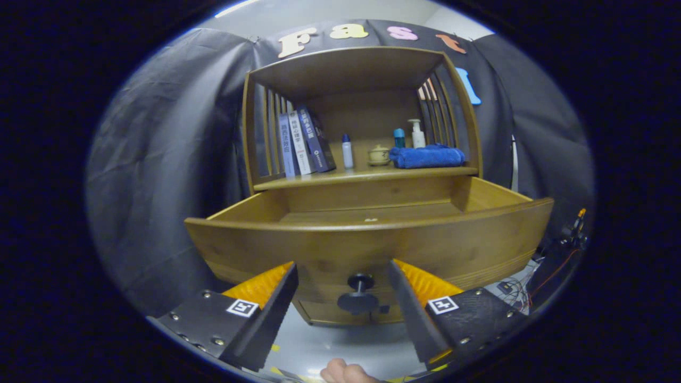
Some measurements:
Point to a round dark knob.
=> (359, 280)
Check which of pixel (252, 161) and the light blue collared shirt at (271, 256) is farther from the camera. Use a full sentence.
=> I can't tell, because I don't see any light blue collared shirt.
